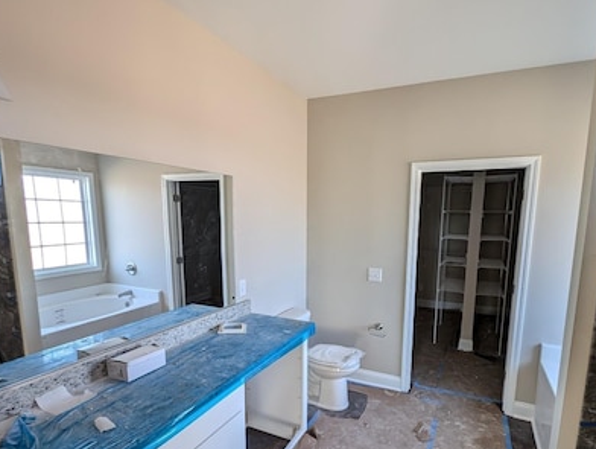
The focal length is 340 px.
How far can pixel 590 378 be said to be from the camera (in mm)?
1074

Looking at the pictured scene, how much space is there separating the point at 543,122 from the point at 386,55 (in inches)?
47.8

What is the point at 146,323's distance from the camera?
6.17 ft

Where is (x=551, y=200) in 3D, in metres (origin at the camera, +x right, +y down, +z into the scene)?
(1.85, -0.15, 2.39)

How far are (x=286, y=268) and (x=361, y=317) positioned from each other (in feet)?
2.74

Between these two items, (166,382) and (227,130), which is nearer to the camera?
(166,382)

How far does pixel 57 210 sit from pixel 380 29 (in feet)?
6.29

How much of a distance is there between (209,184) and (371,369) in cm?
216

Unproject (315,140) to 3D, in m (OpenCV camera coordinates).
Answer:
(0.19, -0.72, 3.23)

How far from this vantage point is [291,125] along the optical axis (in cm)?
305

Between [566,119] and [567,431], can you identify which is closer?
[567,431]

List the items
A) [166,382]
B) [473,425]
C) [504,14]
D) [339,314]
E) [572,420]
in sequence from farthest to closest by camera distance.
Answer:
[339,314] > [473,425] > [504,14] > [166,382] > [572,420]

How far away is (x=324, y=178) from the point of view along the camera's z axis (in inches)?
126

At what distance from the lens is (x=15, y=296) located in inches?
53.8

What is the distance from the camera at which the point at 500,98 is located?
2.53 m

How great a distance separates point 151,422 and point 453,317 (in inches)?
186

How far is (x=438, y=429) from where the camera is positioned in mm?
2301

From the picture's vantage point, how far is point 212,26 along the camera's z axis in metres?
2.16

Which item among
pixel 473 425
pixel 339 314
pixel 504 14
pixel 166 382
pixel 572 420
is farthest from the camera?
pixel 339 314

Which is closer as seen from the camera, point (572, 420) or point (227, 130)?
point (572, 420)

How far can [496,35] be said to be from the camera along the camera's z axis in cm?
207

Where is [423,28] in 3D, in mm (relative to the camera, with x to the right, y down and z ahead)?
(730, -1082, 2045)

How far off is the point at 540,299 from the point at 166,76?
2895 millimetres
